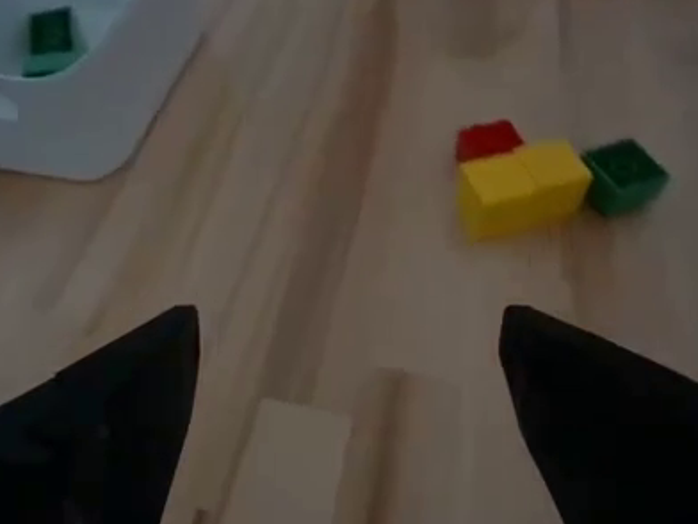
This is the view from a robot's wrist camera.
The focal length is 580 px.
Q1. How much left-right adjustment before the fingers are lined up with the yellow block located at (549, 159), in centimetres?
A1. right 11.5 centimetres

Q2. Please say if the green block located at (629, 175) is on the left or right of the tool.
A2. right

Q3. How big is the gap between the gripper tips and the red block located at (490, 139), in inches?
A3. ~9.6 inches

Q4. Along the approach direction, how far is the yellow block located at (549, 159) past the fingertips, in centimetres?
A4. ~19.8 centimetres

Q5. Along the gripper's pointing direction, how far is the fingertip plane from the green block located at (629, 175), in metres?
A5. ~0.195 metres

